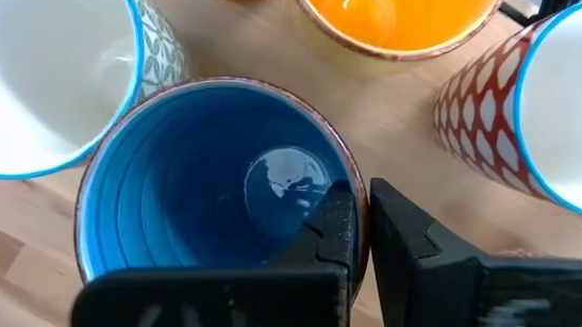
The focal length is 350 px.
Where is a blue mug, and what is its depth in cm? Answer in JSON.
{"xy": [219, 162], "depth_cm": 14.9}
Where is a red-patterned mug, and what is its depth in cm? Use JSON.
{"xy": [546, 109], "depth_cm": 12.8}
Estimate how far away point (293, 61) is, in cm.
22.5
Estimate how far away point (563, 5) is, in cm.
24.2
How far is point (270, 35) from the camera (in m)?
0.22
